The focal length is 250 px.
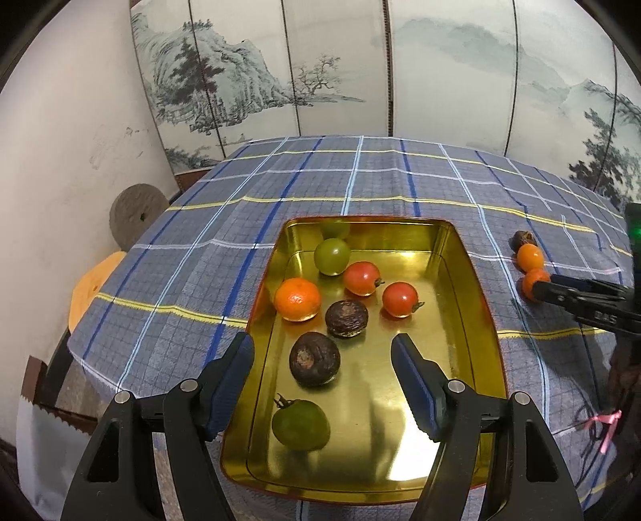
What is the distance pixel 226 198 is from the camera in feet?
1.311

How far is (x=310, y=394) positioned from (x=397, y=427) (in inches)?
2.82

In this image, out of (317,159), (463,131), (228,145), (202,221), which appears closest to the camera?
(202,221)

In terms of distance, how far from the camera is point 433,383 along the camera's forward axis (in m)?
0.075

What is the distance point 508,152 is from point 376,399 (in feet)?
3.484

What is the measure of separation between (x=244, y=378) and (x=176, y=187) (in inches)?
74.18

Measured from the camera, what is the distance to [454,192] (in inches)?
13.96

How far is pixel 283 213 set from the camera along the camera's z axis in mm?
344

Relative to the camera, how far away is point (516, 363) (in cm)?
15.9

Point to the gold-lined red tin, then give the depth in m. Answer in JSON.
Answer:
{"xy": [473, 280], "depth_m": 0.177}

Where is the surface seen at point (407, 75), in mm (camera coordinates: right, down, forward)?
(306, -693, 630)

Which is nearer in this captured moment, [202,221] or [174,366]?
[174,366]

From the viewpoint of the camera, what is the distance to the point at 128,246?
1138 mm

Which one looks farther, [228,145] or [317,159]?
[228,145]

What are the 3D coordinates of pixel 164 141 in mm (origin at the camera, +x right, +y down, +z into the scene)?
(-1050, -868, 1233)

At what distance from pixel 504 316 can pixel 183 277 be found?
367mm

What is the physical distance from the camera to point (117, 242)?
1.073 m

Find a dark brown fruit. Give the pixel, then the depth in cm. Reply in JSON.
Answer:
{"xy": [314, 358], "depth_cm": 16.9}

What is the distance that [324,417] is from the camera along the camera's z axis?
0.142 m
